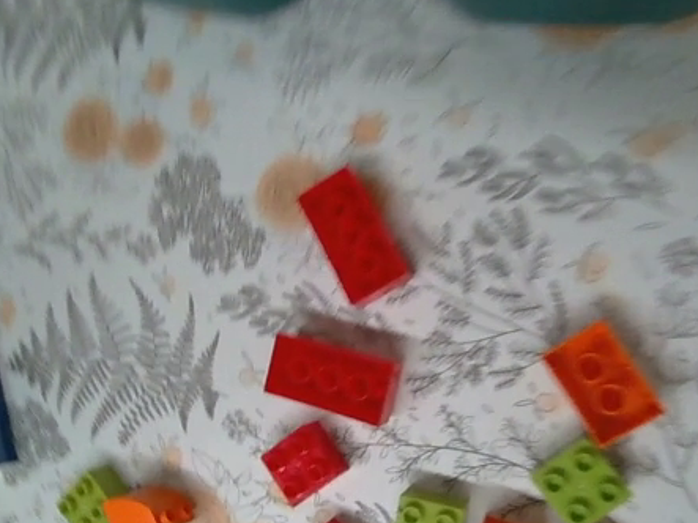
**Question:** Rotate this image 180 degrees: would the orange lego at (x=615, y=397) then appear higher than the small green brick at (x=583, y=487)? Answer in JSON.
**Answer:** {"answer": "no"}

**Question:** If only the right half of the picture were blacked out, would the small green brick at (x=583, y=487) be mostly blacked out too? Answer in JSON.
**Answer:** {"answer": "yes"}

